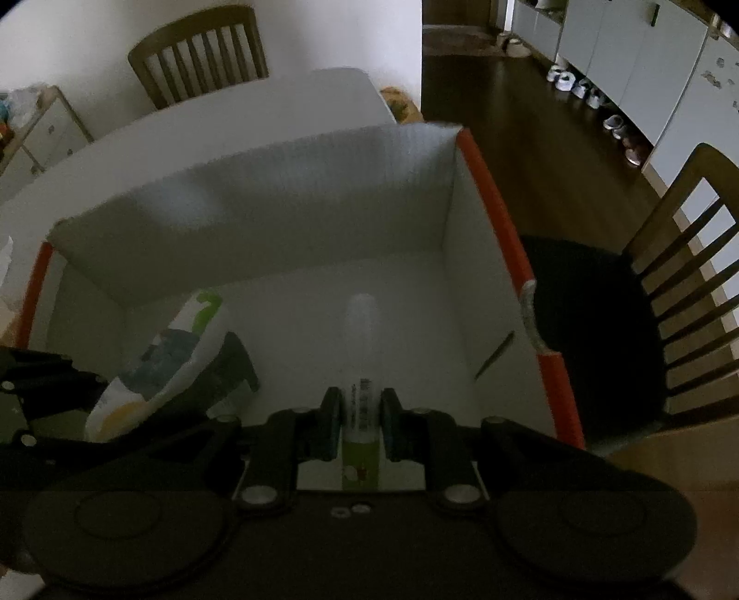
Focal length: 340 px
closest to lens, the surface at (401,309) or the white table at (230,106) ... The surface at (401,309)
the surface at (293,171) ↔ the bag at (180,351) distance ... 109 mm
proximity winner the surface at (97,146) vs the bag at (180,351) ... The bag at (180,351)
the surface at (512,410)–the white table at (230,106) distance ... 458 mm
